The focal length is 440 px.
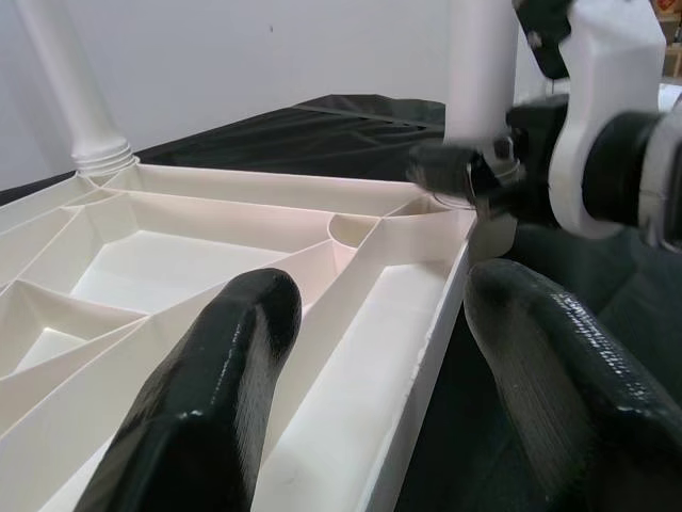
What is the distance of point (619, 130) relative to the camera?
7.09 inches

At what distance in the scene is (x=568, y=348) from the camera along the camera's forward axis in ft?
0.215

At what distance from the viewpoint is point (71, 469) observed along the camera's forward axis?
0.158m

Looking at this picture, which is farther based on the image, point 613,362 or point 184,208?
point 184,208

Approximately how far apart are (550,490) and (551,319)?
2.6 centimetres

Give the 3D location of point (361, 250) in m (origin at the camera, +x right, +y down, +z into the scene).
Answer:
(0.009, -0.003, 0.241)

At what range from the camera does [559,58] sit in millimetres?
197

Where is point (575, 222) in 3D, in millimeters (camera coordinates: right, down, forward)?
(105, -15, 201)

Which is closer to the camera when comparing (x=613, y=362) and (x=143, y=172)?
(x=613, y=362)

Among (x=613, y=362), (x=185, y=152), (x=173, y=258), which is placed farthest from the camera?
(x=185, y=152)

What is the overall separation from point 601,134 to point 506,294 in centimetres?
14.0

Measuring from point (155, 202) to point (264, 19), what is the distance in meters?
0.576

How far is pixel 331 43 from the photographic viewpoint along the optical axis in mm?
829

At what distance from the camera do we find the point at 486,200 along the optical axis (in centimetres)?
22.9

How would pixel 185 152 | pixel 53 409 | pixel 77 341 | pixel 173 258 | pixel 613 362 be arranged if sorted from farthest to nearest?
pixel 185 152 → pixel 173 258 → pixel 77 341 → pixel 53 409 → pixel 613 362

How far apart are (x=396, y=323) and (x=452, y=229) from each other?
0.070m

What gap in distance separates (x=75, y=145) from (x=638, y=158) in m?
0.389

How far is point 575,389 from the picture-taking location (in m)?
0.063

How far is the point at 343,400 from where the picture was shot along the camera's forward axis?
7.23 inches

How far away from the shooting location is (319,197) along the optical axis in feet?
1.038

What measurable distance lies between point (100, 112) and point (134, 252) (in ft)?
0.409

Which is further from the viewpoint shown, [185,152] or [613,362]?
[185,152]

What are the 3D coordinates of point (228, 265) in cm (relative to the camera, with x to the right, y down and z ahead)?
(-8.0, 0.6, 30.1)
